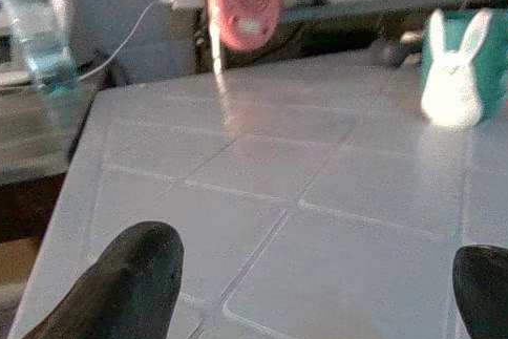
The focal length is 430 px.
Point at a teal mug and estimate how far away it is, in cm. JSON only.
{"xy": [470, 44], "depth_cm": 35.7}
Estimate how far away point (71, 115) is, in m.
0.56
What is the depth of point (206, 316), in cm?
20.6
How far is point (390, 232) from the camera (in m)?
0.26
